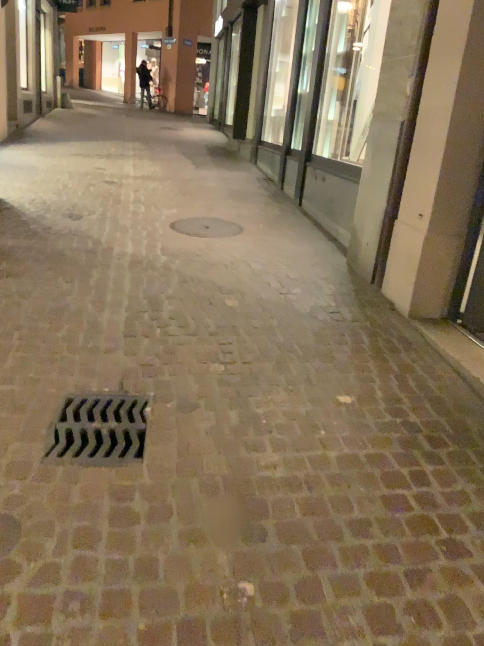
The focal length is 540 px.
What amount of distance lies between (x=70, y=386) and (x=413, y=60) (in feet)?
9.45

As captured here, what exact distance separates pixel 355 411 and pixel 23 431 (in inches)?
54.9

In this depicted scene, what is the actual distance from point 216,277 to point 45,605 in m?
2.68

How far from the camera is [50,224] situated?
470 centimetres

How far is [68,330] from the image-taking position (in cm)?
294

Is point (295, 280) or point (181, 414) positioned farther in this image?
point (295, 280)

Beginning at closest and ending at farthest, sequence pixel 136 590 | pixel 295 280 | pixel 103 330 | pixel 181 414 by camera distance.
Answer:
1. pixel 136 590
2. pixel 181 414
3. pixel 103 330
4. pixel 295 280

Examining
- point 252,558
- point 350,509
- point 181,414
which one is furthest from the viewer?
point 181,414

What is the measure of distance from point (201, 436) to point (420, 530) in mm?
879

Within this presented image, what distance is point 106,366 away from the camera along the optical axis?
2658mm

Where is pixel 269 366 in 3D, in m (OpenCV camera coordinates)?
(0.15, 0.26, 2.76)

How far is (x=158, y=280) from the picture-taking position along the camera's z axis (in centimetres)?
374

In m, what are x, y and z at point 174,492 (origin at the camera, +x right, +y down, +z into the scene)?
(-0.23, 0.61, 1.87)

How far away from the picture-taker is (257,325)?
3182 millimetres

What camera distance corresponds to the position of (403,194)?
360cm

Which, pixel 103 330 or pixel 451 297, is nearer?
pixel 103 330

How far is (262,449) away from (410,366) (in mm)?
1124

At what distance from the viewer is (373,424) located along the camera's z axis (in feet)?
7.60

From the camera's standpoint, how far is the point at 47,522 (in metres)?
1.69

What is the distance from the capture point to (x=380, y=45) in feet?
13.2

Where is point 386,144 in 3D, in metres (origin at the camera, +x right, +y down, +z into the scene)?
(1.04, -1.24, 3.88)

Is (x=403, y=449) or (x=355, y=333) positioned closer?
(x=403, y=449)

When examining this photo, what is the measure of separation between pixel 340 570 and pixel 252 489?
42 cm
